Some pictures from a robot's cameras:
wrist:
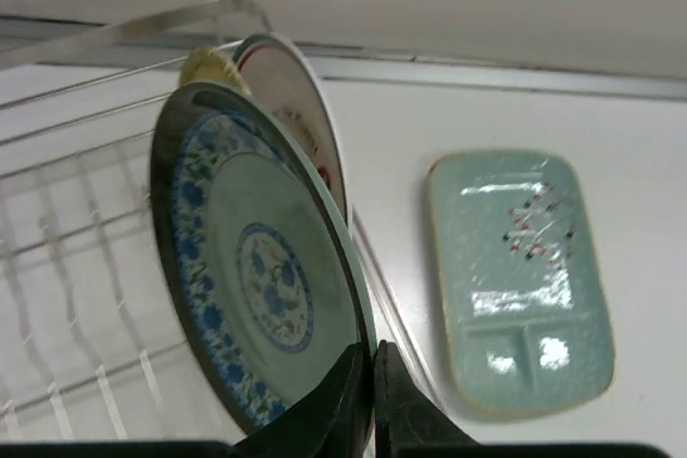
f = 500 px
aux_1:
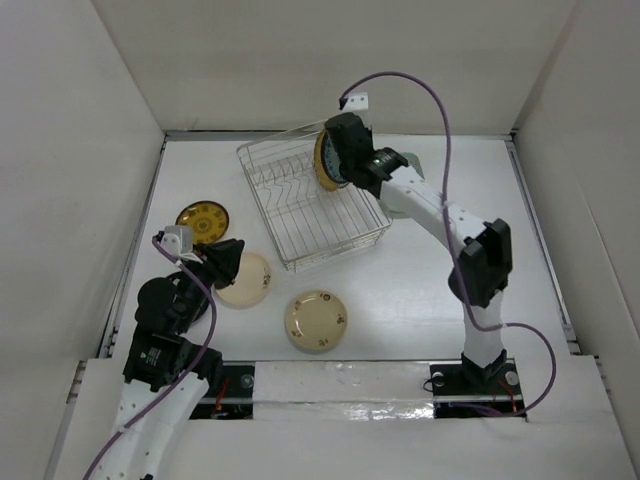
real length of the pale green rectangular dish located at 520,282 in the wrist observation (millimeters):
219
